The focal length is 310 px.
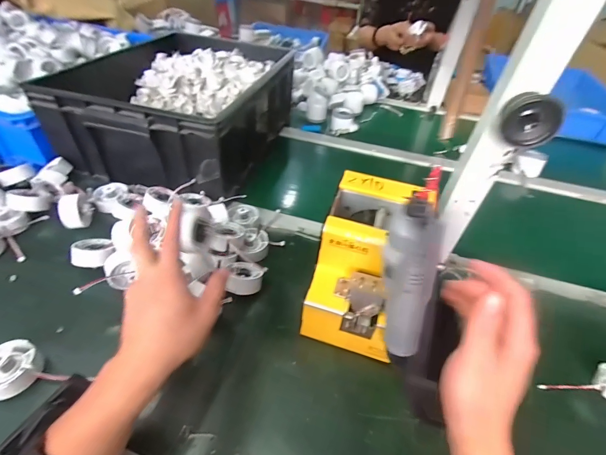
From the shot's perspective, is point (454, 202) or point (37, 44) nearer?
point (454, 202)

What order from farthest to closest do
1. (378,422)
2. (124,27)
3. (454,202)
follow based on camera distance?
1. (124,27)
2. (454,202)
3. (378,422)

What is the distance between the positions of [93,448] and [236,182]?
44.6 cm

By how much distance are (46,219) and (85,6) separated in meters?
0.950

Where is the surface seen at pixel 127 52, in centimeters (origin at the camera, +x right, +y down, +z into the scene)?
(-39.6, -39.6, 71.0)

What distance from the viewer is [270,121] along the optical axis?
29.45 inches

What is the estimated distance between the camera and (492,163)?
14.91 inches

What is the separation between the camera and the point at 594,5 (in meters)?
0.274

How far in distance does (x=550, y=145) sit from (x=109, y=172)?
4.064ft

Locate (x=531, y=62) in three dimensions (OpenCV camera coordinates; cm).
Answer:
(22.6, -16.3, 31.1)

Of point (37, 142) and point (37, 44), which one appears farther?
point (37, 44)

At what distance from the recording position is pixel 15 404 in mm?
338

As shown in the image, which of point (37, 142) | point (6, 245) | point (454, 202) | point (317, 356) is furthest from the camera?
point (37, 142)

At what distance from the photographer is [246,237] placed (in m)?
0.486

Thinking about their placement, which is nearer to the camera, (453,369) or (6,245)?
(453,369)

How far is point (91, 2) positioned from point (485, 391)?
59.73 inches

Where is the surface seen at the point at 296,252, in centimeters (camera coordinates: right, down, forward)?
(-1.0, 3.9, 50.1)

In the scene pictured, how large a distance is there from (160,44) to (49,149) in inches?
14.11

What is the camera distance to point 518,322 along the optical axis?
243mm

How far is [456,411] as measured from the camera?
0.240m

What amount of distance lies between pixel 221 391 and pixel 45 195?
0.480 metres

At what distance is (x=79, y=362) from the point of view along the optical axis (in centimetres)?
43.2

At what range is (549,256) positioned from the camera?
3.183ft
